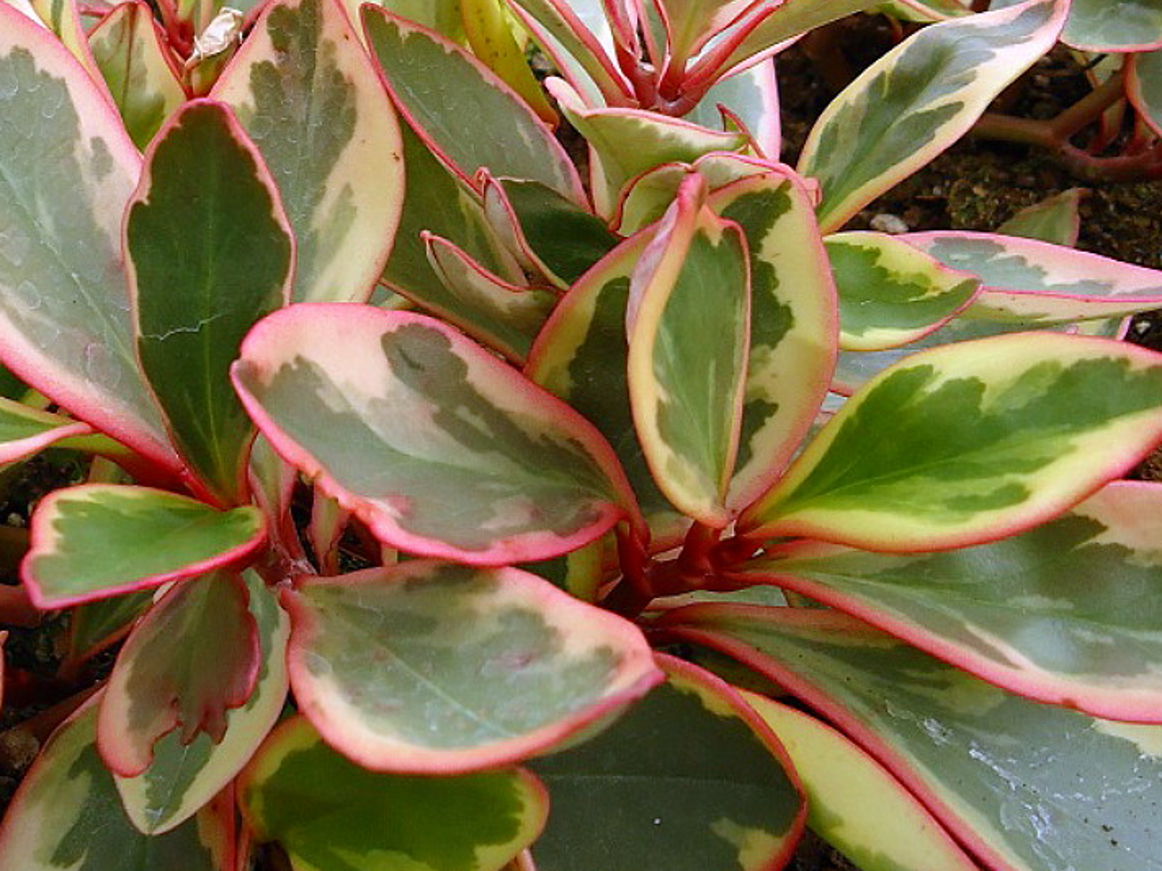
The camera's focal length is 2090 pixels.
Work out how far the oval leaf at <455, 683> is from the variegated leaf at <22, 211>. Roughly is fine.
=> 10 cm.
